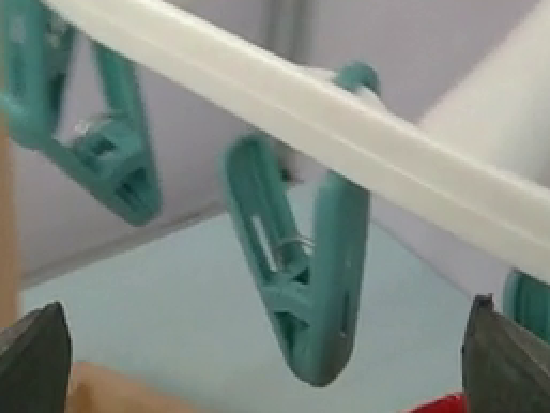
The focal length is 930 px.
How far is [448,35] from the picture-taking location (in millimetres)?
692

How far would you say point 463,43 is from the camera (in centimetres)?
68.5

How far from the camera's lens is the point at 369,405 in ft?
2.17

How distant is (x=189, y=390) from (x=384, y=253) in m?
0.23

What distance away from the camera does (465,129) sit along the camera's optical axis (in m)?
0.16

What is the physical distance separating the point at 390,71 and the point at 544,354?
65.5 cm

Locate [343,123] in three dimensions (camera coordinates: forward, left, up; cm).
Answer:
(15.5, -1.1, 1.4)

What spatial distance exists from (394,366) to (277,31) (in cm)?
31.8

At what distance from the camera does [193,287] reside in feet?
2.44

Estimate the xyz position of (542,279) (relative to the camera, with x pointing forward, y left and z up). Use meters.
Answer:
(0.146, -0.042, -0.012)

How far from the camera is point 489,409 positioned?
0.422 ft

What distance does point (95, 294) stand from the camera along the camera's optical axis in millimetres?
727

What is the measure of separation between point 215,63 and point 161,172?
2.242ft

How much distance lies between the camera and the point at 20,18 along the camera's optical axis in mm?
226

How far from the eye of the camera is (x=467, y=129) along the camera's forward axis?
163 mm

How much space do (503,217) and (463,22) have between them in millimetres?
560

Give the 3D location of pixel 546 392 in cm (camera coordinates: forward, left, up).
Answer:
(10.5, -3.1, -2.1)
